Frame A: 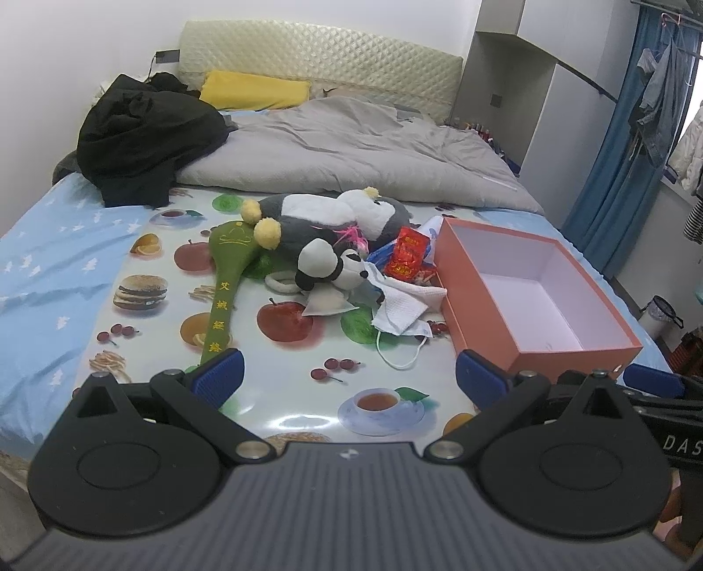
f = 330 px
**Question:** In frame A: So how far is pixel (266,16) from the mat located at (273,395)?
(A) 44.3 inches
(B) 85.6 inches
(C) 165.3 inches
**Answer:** (B)

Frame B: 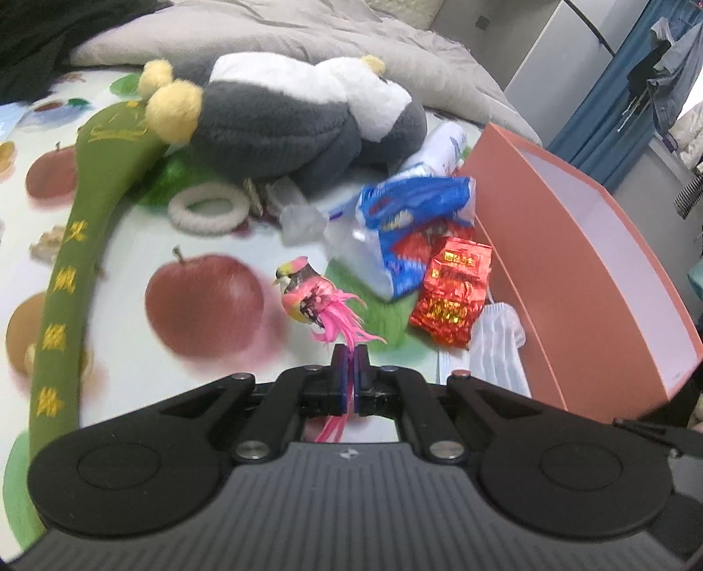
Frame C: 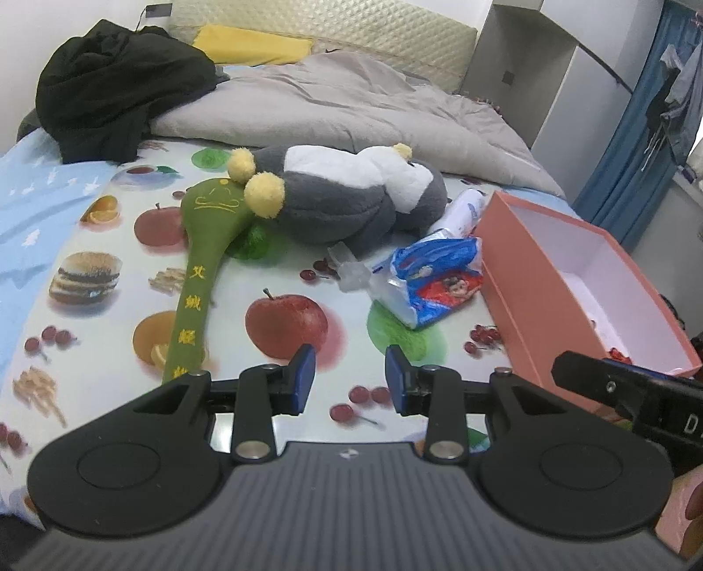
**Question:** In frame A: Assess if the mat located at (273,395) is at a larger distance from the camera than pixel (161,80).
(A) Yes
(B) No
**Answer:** (B)

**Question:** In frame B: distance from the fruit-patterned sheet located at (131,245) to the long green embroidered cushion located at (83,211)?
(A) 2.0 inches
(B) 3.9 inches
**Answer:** (A)

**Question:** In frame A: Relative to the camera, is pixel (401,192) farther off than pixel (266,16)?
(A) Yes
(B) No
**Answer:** (B)

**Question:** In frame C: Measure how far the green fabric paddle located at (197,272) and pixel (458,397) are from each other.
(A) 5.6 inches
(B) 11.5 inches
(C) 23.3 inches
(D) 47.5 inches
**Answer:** (B)

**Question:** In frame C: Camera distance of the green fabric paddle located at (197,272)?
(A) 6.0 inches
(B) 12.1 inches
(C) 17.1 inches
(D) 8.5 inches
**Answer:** (B)

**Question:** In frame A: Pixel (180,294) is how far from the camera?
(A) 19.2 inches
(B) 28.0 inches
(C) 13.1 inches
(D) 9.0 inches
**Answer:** (A)

